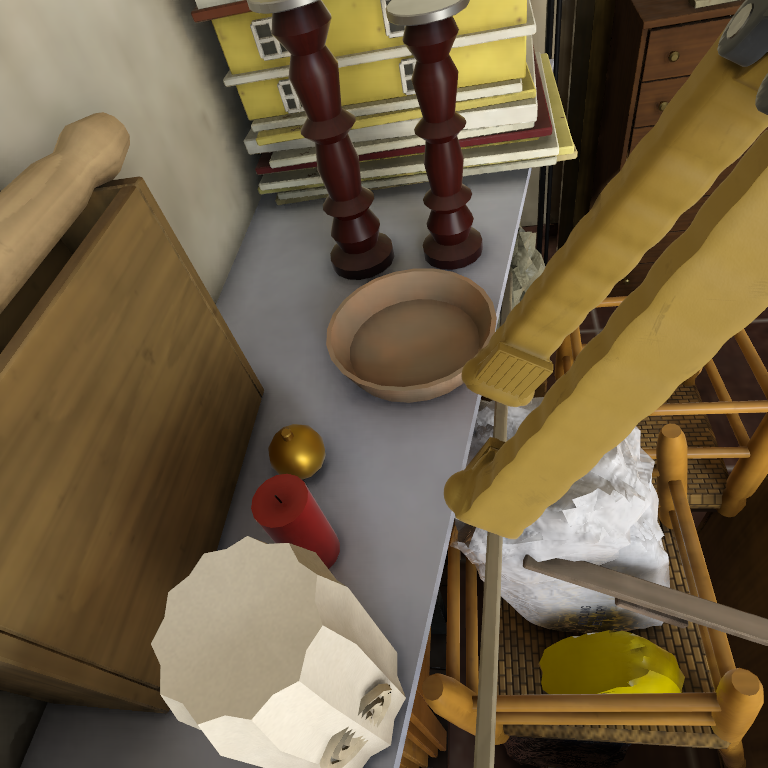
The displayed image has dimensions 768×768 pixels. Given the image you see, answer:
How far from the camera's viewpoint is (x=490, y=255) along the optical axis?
2.110ft

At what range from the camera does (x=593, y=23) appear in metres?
1.879

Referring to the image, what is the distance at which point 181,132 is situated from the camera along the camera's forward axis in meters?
0.626

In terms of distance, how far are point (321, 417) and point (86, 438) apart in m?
0.244

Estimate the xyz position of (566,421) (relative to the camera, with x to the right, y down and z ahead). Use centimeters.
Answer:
(6.5, 1.3, 19.0)

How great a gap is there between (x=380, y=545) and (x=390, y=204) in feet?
1.647

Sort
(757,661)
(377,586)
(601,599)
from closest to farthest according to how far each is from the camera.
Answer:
(377,586) < (601,599) < (757,661)

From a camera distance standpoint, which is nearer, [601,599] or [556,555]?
[556,555]

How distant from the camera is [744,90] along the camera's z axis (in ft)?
0.556

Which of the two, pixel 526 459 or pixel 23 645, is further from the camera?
pixel 23 645

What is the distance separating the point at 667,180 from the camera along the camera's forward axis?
19.7cm

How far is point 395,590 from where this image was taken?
1.349 ft

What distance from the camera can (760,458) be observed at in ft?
2.967

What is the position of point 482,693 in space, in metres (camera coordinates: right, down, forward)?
(0.068, 0.214, 0.366)

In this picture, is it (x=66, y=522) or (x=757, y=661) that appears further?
(x=757, y=661)

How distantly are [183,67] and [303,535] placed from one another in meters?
0.581

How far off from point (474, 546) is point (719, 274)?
0.526m

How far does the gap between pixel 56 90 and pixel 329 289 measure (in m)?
0.324

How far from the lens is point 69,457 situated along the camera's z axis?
1.002 ft

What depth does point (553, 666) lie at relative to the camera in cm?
78.6

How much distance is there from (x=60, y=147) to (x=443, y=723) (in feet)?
3.892

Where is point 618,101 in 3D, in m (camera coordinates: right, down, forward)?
(0.803, -0.967, 1.817)

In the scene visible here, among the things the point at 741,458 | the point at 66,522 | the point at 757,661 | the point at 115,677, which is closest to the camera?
the point at 66,522
